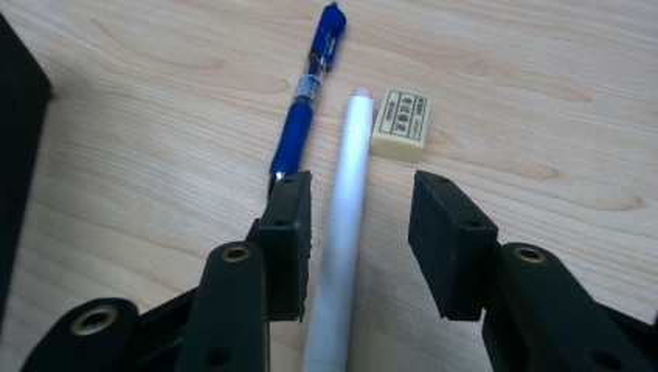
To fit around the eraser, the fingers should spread 2.1 centimeters.
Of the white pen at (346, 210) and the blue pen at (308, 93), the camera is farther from the blue pen.
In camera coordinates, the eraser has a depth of 14.9 centimeters.
